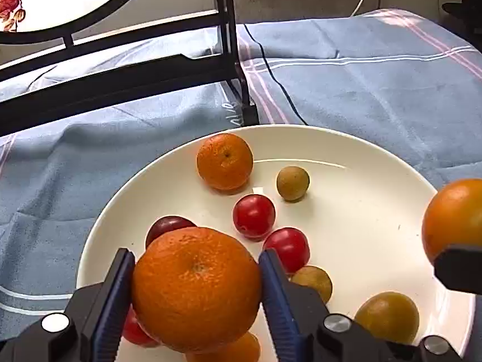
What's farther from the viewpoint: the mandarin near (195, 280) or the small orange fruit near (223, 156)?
small orange fruit
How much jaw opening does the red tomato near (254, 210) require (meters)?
0.029
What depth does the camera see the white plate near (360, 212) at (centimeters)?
24.1
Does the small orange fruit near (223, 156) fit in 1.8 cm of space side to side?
No
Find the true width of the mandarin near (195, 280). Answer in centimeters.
4.1
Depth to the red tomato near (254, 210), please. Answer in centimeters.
22.9
